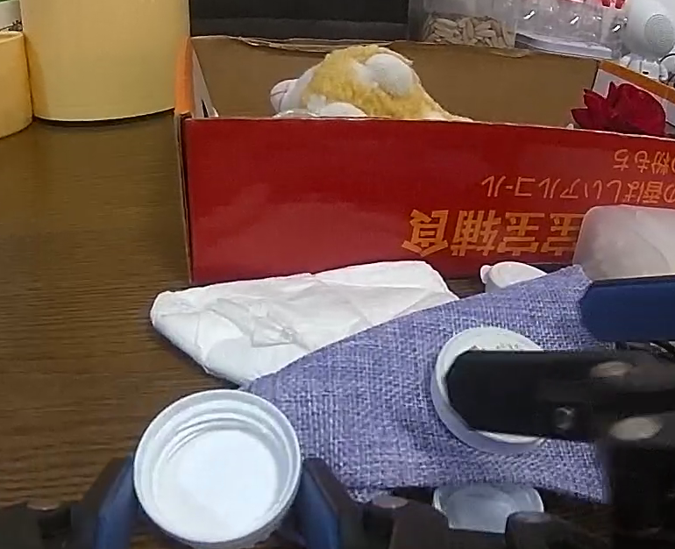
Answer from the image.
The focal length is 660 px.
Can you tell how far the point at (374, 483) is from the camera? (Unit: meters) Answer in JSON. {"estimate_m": 0.160}
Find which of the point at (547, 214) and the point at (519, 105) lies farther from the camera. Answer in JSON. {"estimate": "point at (519, 105)"}
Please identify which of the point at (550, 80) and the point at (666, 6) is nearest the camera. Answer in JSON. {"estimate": "point at (550, 80)"}
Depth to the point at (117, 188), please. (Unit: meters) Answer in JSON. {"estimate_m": 0.357}
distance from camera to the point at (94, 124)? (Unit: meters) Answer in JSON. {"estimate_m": 0.475}
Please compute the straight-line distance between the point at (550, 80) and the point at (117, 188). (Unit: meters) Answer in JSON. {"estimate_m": 0.335}
